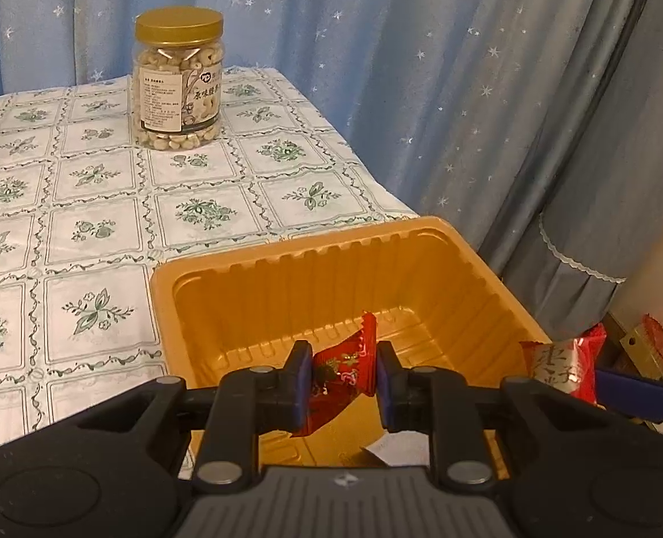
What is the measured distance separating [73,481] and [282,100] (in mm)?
562

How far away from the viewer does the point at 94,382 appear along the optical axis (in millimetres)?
232

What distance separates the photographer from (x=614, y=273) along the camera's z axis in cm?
108.9

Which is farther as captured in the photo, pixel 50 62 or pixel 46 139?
pixel 50 62

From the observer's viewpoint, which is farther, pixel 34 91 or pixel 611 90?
pixel 611 90

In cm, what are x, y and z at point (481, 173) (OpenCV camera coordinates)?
(43.6, -27.5, 117.0)

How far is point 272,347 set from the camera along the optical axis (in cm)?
28.1

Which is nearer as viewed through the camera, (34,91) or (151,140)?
(151,140)

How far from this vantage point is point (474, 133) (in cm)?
109.6

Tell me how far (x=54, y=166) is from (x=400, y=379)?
422 millimetres

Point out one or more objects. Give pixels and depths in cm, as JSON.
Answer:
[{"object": "small red candy wrapper", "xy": [342, 377], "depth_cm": 14.0}, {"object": "orange plastic tray", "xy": [219, 280], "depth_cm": 24.2}, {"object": "gold lid", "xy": [179, 27], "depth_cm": 34.3}]

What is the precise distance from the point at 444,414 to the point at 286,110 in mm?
509

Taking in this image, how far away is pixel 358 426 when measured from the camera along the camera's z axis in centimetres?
25.3

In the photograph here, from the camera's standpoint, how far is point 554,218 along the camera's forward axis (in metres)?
1.128

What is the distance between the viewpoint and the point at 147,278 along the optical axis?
29.6 centimetres

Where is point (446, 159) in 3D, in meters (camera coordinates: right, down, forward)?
(0.325, -0.310, 1.152)

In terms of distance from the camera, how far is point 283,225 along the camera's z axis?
14.37 inches

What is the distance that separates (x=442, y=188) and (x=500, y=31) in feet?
1.625
